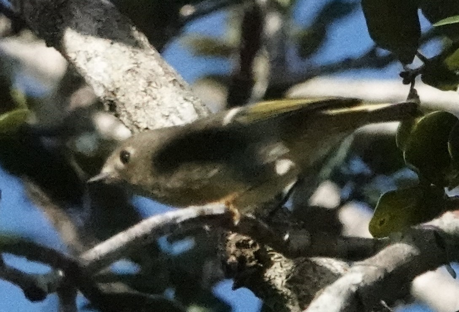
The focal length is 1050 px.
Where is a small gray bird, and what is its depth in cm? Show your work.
Position in the image: (240, 150)
Edges: (88, 180), (417, 109)
Span in pixels = sqrt((417 - 88)^2 + (180 - 109)^2) = 337 px
Actual span ≈ 11.2 cm
Distance = focal length * actual span / span in pixels = 1050 * 11.2 / 337 = 34.9 cm
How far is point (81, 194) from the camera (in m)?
0.382
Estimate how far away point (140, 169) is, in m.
0.378
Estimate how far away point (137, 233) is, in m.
0.248
